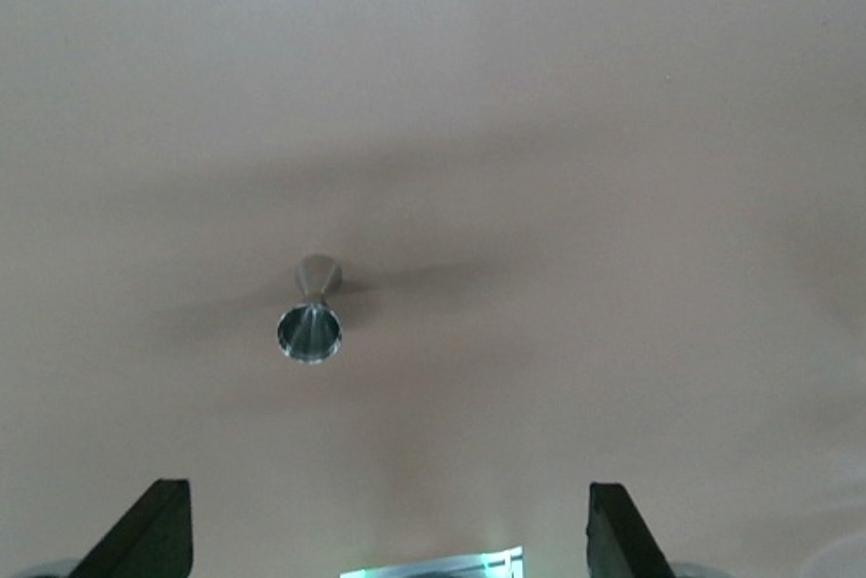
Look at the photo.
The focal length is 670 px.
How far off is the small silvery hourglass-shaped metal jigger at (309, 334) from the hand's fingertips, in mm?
356
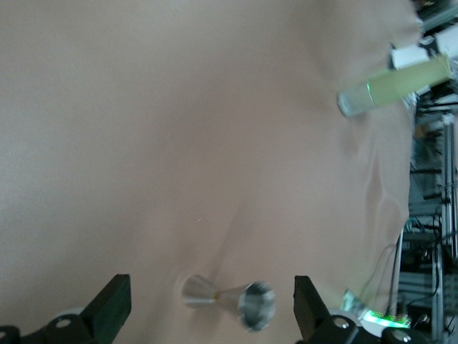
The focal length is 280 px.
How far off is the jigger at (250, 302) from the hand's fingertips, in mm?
148
